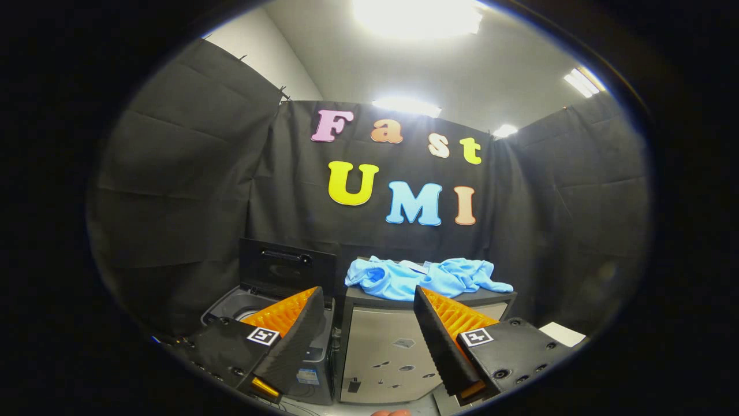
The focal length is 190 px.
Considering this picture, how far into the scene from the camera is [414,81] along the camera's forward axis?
6.375 feet

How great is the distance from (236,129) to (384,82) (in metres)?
2.242

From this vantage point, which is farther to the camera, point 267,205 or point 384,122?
point 384,122

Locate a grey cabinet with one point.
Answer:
(387, 346)

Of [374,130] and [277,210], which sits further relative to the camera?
[374,130]

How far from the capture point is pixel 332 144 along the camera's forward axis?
120.2cm

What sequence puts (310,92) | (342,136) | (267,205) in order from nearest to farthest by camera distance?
(267,205) → (342,136) → (310,92)

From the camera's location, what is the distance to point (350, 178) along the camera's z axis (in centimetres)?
121.2

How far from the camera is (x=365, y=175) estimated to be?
1.221 metres

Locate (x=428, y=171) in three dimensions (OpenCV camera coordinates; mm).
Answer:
(367, -349, 1230)

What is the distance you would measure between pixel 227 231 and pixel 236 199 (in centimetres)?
21.9

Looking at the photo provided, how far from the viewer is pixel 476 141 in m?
1.303

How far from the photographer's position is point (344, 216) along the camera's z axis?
1.179m

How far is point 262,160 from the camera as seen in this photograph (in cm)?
102.0

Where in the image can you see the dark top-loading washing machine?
(271, 300)

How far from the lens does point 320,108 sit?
1197 mm

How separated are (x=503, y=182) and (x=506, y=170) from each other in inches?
4.72

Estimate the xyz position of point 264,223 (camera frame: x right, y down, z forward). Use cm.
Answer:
(-66.7, 5.2, 100.5)

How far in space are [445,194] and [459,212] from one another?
16.8 centimetres

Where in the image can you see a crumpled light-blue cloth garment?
(424, 277)
